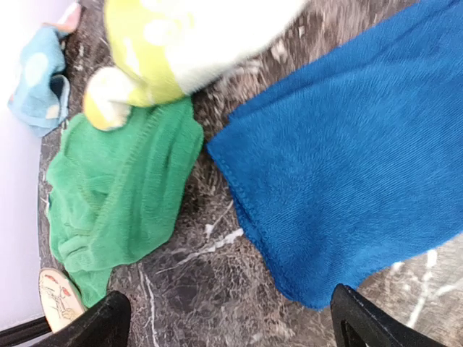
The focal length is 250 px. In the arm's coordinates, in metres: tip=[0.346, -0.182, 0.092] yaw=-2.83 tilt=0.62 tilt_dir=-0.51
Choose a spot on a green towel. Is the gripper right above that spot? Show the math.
Green towel: pixel (118, 181)
Where the gripper would land: (277, 257)
Gap right in the image ≈ -0.109 m
Gap up in the image ≈ 0.053 m
Image right, in the arm's axes = (cos(yaw), sin(yaw)) = (cos(-2.83), sin(-2.83)) = (-0.952, -0.307)
Image up, in the arm's axes = (-sin(yaw), cos(yaw)) = (0.307, -0.952)
Move = gap right * image right + gap up * image up = -0.109 * (-0.952, -0.307) + 0.053 * (0.307, -0.952) = (0.120, -0.017) m
New position = tip + move = (0.346, -0.182) + (0.120, -0.017) = (0.466, -0.199) m
Length of the move = sqrt(0.120^2 + (-0.017)^2) = 0.121 m
Lined up (within 0.02 m)? 0.121 >= 0.02, so no
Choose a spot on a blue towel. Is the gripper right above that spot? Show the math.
Blue towel: pixel (340, 162)
Where the gripper would land: (277, 257)
Gap right in the image ≈ 0.040 m
Gap up in the image ≈ 0.061 m
Image right, in the arm's axes = (cos(yaw), sin(yaw)) = (cos(-2.83), sin(-2.83)) = (-0.952, -0.307)
Image up, in the arm's axes = (-sin(yaw), cos(yaw)) = (0.307, -0.952)
Move = gap right * image right + gap up * image up = 0.040 * (-0.952, -0.307) + 0.061 * (0.307, -0.952) = (-0.019, -0.070) m
New position = tip + move = (0.346, -0.182) + (-0.019, -0.070) = (0.327, -0.252) m
Length of the move = sqrt((-0.019)^2 + (-0.070)^2) = 0.073 m
Lined up (within 0.02 m)? 0.073 >= 0.02, so no
